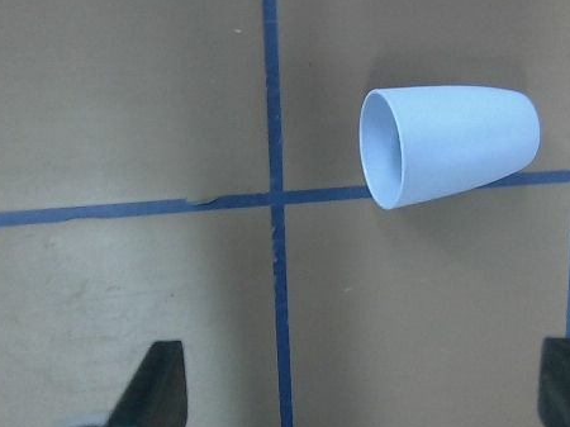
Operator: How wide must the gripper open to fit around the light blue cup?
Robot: 7.0 cm
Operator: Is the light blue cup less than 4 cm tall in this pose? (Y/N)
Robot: N
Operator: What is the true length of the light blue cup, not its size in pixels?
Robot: 11.9 cm
